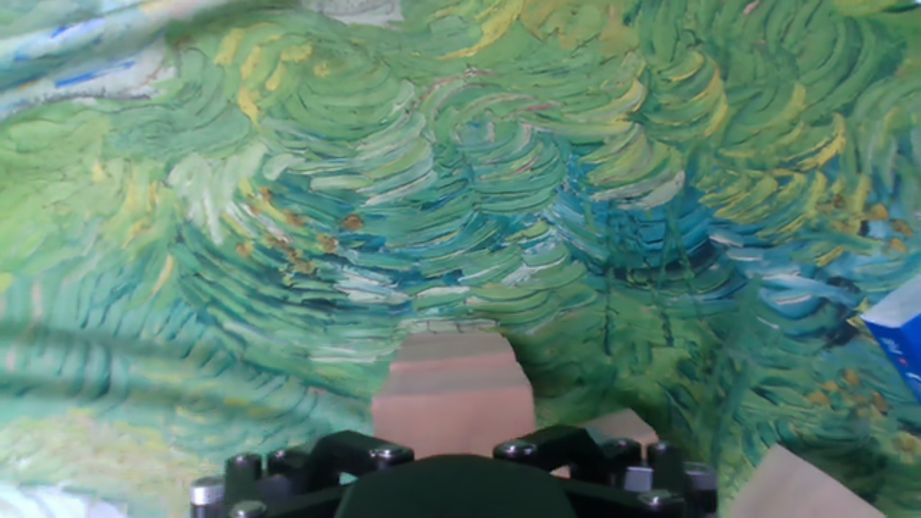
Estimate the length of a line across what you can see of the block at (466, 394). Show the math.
Real size ≈ 5.8 cm
Endpoints: (376, 396), (531, 393)
Apparent size = √((531 − 376)² + (396 − 393)²) = 155 px
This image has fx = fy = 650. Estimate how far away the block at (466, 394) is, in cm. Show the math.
Distance = focal length × real size ÷ apparent size = 650 × 5.8 ÷ 155 = 24.3 cm
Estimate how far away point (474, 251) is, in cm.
41.2
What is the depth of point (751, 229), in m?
0.413
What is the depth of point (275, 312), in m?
0.411
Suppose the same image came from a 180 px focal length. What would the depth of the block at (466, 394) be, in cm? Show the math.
Distance = focal length × real size ÷ apparent size = 180 × 5.8 ÷ 155 = 6.7 cm
